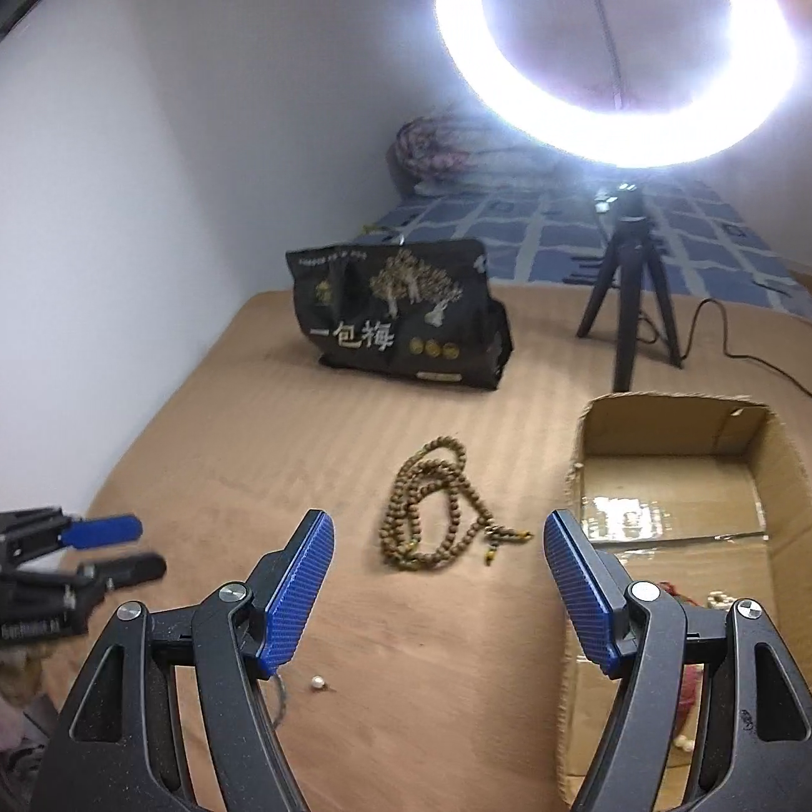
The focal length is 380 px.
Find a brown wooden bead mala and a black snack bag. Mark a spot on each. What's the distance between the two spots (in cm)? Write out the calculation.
Brown wooden bead mala: at (420, 478), depth ≈ 30.7 cm
Black snack bag: at (410, 311), depth ≈ 35.6 cm
Difference across the image ≈ 15.0 cm
Depth difference = 35.6 − 30.7 = 4.9 cm
Distance = √(difference across the image² + depth difference²) = √(15.0² + 4.9²) = 15.8 cm
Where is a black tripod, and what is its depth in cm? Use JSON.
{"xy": [632, 252], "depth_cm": 25.9}
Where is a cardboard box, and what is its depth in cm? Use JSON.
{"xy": [666, 475], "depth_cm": 25.8}
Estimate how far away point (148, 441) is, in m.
0.418
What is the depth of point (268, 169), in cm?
57.7
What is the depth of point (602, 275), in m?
0.323
